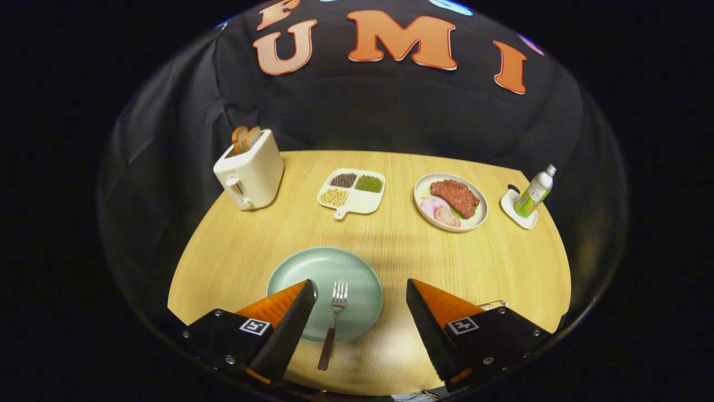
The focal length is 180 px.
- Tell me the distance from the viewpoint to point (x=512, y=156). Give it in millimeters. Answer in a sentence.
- Along the camera's viewing axis, point (x=512, y=156) is 580 mm out.
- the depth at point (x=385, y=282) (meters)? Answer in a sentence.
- Point (x=385, y=282) is at a depth of 0.317 m.
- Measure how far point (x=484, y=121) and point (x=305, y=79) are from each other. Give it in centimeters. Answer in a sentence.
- Going straight from point (x=484, y=121) to point (x=305, y=79) covers 70.3 cm.
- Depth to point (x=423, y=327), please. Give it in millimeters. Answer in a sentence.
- Point (x=423, y=327) sits 86 mm from the camera.
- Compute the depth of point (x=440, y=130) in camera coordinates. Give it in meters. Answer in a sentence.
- Point (x=440, y=130) appears at a camera distance of 0.595 m.
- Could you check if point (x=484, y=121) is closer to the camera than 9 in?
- No
